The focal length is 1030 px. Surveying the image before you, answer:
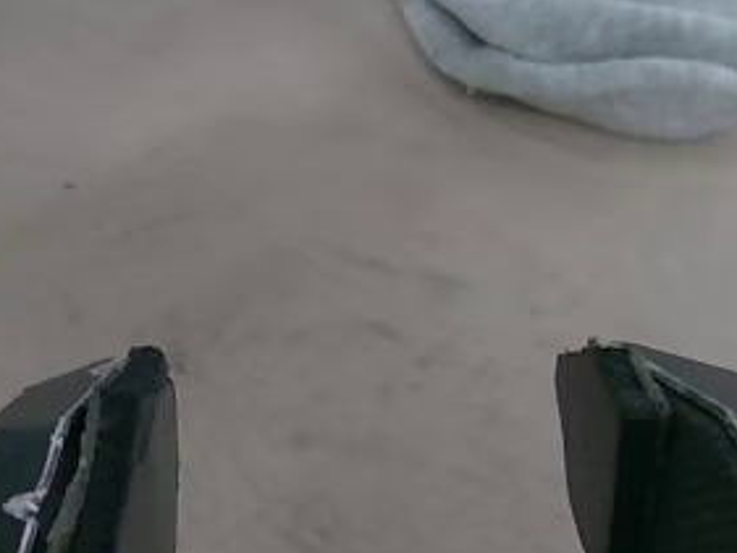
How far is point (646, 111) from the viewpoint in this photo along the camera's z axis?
0.233 meters

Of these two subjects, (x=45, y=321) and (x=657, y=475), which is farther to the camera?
(x=45, y=321)

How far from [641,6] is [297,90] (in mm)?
82

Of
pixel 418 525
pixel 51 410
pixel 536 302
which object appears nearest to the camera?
pixel 51 410

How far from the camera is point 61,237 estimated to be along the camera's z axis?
0.620 ft

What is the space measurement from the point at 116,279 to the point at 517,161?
0.089 meters

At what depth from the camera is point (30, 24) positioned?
23.3cm

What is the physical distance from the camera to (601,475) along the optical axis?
3.52 inches

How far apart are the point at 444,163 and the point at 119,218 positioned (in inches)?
2.69

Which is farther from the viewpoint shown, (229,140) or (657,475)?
(229,140)

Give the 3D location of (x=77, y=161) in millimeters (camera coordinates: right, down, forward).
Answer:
(-59, -23, 204)

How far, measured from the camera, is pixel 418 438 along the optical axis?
168 mm

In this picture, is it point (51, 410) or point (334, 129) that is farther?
point (334, 129)

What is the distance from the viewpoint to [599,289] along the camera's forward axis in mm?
198

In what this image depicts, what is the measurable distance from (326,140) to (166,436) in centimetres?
13.8

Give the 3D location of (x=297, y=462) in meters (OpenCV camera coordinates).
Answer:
(-0.011, 0.029, 0.162)

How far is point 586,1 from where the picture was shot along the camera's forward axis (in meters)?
0.240

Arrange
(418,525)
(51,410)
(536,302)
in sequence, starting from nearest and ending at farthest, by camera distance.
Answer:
(51,410) < (418,525) < (536,302)

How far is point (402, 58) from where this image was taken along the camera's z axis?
0.788 feet

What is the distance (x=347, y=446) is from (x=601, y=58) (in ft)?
0.397

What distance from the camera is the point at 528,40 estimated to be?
241 millimetres

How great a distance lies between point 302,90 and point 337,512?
10.5cm

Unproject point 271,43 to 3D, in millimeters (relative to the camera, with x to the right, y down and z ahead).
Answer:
(-23, -54, 239)
